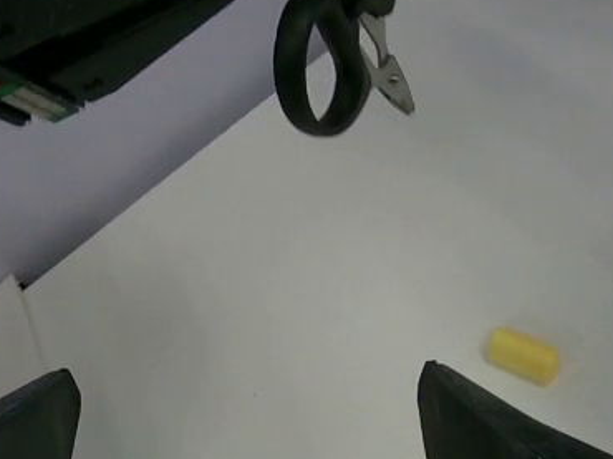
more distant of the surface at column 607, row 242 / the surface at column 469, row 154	surface at column 469, row 154
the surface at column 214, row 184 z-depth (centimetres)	60.7
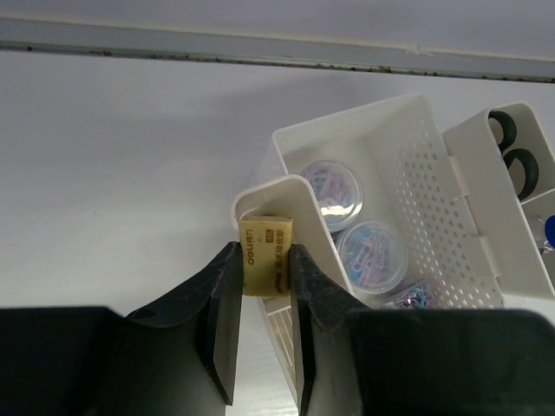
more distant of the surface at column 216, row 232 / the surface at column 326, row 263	surface at column 216, row 232
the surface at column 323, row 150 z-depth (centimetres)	30.8
